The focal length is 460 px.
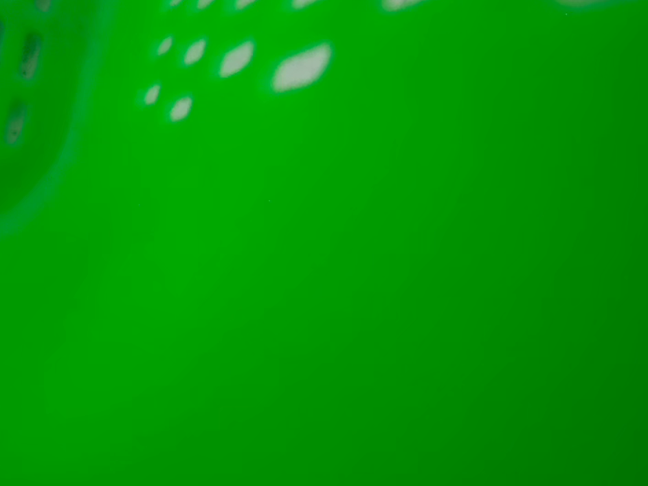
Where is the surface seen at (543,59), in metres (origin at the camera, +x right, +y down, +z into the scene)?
(0.011, -0.009, 0.030)

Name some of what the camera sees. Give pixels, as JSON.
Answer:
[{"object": "green basket", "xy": [182, 335]}]

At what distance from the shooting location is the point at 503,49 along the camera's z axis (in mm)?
31

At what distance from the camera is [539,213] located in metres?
0.03

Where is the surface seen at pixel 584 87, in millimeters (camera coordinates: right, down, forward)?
(12, -7, 28)

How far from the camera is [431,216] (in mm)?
30

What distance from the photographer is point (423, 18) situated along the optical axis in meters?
0.03

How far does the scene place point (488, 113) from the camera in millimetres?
31

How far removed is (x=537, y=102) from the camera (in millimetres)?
30

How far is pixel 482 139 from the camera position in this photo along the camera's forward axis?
0.102 ft

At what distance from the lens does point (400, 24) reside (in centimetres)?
3.5
